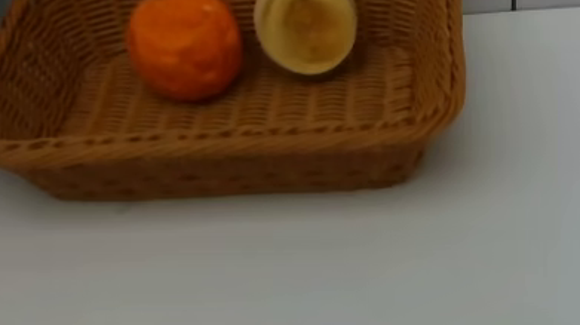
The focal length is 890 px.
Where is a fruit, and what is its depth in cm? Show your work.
Pixel: (186, 49)
Opposite edges: (128, 45), (241, 45)
Size in the image = 241 − 128 = 113 px
Physical size ≈ 6.8 cm
Distance = focal length × physical size ÷ size in the image = 890 × 6.8 ÷ 113 = 53.6 cm
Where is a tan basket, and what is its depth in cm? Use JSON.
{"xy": [54, 109], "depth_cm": 58.0}
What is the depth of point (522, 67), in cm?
61.7
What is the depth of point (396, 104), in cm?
57.9
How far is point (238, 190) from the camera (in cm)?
53.3
